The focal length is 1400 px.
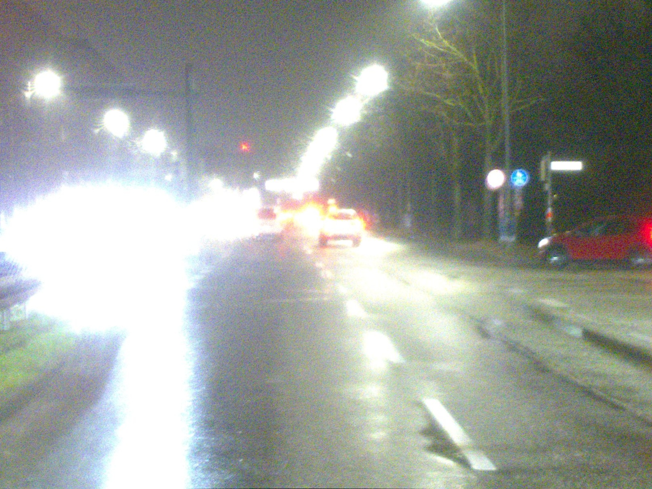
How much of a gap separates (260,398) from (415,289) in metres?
15.4

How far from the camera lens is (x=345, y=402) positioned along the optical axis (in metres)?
11.5

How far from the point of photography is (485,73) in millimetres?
58216

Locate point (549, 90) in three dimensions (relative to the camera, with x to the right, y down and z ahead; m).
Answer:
(9.05, -6.21, 56.80)

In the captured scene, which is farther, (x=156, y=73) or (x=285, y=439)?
(x=156, y=73)

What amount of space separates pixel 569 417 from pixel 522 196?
42543 mm

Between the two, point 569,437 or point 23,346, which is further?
point 23,346

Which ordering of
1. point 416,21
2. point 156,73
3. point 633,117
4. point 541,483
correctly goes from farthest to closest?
1. point 633,117
2. point 416,21
3. point 156,73
4. point 541,483

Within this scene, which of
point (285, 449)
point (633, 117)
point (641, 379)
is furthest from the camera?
point (633, 117)

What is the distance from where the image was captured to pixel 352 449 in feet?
30.6

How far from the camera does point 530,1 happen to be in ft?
187

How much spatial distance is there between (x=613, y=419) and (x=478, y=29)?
49.3 meters

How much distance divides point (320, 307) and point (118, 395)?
1031cm

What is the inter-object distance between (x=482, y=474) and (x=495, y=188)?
148ft

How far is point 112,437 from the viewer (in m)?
9.77

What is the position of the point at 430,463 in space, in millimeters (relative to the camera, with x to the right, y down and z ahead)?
(658, 1366, 8779)

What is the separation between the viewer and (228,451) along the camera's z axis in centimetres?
905

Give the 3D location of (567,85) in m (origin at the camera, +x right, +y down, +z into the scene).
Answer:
(9.27, -6.06, 53.70)

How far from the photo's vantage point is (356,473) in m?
8.41

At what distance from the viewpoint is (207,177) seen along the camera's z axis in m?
42.1

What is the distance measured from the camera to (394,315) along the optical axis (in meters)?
20.8

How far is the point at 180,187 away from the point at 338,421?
32.0 metres

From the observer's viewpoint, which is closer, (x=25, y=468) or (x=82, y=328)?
(x=25, y=468)
